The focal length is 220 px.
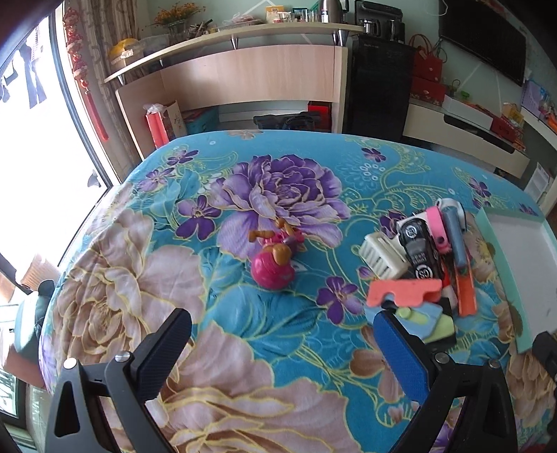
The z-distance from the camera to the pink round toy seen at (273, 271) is 186 mm.
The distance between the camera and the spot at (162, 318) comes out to 190 mm.
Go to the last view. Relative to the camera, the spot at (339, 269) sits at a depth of 217 mm.
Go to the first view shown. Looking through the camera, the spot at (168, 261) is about 235 mm away.
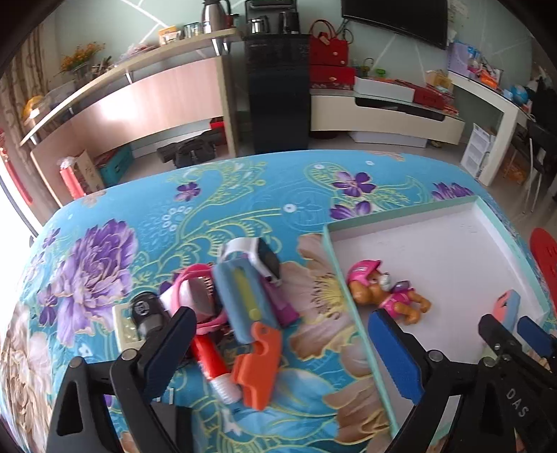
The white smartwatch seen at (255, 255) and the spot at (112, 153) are 1649 mm apart.
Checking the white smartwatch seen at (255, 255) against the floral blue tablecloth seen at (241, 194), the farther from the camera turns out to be the floral blue tablecloth.
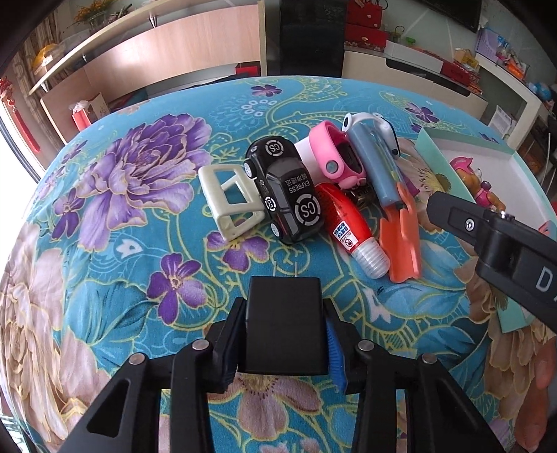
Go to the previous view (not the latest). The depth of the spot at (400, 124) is 1181 mm.
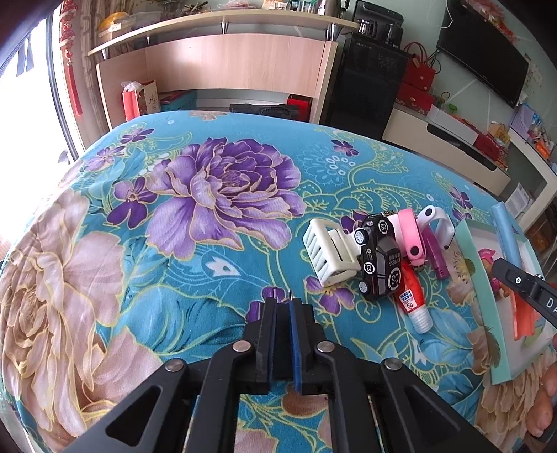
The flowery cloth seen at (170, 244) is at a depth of 186 mm.
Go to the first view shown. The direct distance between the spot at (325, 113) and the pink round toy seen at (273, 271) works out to 1391 mm.
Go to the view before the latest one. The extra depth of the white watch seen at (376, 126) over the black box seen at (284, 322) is 66 mm.
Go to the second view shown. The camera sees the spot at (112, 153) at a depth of 1183 mm.
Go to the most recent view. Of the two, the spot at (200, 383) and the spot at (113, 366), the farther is the spot at (113, 366).
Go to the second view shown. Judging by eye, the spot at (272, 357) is 148 mm from the camera.
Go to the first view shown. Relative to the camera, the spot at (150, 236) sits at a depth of 258 mm.
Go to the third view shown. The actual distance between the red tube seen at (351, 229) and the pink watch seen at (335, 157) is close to 47 mm.
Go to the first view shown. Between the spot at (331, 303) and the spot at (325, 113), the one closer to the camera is the spot at (331, 303).
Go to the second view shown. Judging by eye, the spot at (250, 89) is 975 mm from the camera.
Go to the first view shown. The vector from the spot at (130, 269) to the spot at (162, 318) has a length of 89 mm.
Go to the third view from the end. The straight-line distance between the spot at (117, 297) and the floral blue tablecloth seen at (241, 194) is 216 mm.
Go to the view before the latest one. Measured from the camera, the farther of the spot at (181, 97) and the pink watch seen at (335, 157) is the spot at (181, 97).
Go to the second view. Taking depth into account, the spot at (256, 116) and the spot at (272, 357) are 1193 mm apart.
